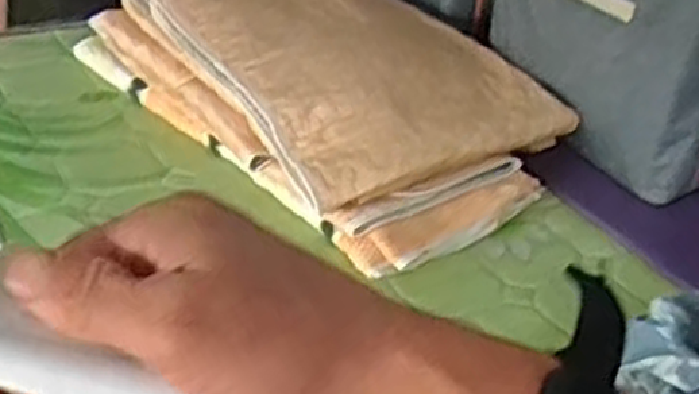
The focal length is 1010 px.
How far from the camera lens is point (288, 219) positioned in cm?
124.6

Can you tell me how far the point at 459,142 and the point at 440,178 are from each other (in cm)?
6.3

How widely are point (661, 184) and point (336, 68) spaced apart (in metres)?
0.44

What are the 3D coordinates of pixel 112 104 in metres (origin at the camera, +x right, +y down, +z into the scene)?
(-0.318, -0.126, 1.392)

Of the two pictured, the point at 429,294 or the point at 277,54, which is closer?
the point at 429,294

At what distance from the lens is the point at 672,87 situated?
3.905ft

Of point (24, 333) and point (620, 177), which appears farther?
point (620, 177)

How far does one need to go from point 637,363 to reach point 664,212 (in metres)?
0.46

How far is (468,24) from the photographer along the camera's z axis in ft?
5.05

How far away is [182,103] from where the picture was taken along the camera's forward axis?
1328 mm

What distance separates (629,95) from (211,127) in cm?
53.2

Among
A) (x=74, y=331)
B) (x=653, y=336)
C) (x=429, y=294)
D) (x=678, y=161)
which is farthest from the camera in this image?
(x=678, y=161)

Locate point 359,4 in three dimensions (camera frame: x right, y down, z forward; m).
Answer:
(0.015, -0.271, 1.417)

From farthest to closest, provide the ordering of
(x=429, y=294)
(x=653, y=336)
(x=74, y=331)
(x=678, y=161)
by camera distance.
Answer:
(x=678, y=161)
(x=429, y=294)
(x=653, y=336)
(x=74, y=331)

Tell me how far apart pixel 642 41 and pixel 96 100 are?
0.73m

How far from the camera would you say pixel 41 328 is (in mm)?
317

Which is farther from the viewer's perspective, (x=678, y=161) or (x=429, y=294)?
(x=678, y=161)

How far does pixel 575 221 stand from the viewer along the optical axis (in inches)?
50.36

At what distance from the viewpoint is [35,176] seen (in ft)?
4.07

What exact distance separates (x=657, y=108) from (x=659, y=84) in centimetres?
3.4

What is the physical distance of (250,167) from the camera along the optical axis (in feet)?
4.09

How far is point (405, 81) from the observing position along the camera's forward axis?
4.268 ft

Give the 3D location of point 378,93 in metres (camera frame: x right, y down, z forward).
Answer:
(0.037, -0.128, 1.244)
